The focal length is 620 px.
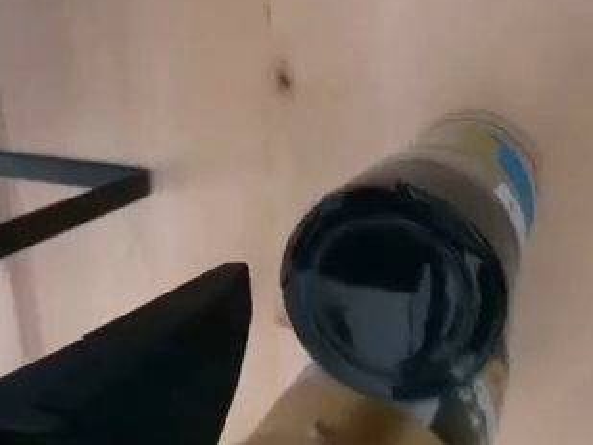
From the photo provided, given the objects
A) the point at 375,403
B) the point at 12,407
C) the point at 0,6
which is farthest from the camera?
the point at 0,6

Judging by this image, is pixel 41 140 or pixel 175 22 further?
pixel 41 140

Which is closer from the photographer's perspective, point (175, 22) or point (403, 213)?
point (403, 213)

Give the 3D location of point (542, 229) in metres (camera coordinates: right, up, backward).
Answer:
(0.083, -0.002, -0.201)

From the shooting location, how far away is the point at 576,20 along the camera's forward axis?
17.8 centimetres

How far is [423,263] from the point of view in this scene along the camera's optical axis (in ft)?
0.359

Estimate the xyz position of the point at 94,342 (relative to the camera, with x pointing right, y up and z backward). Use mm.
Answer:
(-23, -14, -79)

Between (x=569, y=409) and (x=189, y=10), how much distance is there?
0.659 ft

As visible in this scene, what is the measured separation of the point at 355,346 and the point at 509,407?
0.131 m

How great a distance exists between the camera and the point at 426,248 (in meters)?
0.108

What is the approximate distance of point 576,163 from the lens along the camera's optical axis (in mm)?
190

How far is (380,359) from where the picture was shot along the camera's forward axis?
11.9 centimetres

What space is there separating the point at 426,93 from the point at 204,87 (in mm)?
86

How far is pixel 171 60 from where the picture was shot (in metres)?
0.243

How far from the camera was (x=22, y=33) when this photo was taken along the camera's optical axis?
10.63 inches

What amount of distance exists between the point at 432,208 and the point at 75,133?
20.4 centimetres

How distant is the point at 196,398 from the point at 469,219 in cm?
5.4

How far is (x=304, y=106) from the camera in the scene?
0.739ft

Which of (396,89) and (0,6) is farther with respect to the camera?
(0,6)

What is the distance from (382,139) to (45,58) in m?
0.148

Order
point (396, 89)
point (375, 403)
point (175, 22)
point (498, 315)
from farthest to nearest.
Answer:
point (175, 22), point (396, 89), point (375, 403), point (498, 315)

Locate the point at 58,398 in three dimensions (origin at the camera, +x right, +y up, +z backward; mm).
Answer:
(-23, -17, -66)

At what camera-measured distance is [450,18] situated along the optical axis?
0.194m
